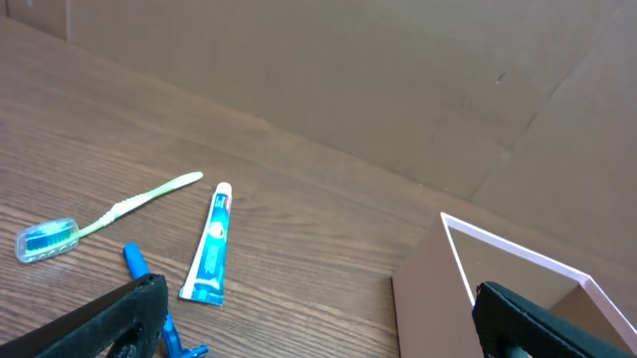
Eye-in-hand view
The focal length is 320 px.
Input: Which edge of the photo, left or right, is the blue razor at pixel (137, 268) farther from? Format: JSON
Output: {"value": "right"}
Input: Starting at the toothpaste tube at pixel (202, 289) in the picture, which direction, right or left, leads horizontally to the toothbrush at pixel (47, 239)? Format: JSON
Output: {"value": "left"}
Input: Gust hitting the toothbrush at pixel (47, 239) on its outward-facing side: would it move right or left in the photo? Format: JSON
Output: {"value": "right"}
